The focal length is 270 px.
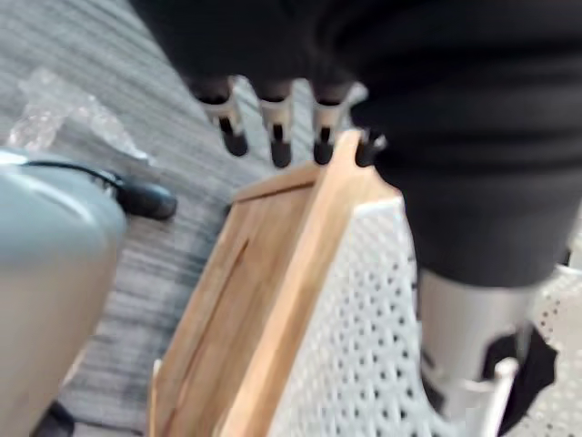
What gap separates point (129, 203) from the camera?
51.2 centimetres

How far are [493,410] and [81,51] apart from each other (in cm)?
73.1

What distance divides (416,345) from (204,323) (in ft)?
1.139

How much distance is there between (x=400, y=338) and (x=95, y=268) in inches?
7.15

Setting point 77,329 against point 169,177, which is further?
point 169,177

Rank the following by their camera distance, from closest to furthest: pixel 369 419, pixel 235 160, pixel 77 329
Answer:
1. pixel 369 419
2. pixel 77 329
3. pixel 235 160

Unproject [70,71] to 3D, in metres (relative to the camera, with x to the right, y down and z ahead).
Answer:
(-0.414, -0.276, 0.495)

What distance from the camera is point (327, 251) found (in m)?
0.224

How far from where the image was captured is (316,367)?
0.604 feet

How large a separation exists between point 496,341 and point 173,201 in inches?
22.67

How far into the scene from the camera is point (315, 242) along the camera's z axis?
22.3 centimetres

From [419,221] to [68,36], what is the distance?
0.711 metres

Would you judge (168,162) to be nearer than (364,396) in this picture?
No

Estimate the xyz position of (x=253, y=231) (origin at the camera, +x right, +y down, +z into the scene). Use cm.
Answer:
(-6.7, 1.0, 39.9)

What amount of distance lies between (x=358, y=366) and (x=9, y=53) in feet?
2.339

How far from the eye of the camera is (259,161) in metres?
0.647

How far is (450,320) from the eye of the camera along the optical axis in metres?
0.070

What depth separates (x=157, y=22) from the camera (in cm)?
6.6

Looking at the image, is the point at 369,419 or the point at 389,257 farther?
the point at 389,257

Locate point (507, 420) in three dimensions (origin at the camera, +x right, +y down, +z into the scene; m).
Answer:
(0.126, 0.119, 0.165)

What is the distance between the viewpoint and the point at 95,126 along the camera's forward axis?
50.8cm

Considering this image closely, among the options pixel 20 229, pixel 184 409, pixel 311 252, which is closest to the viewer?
pixel 20 229

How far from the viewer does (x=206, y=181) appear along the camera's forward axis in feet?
1.942
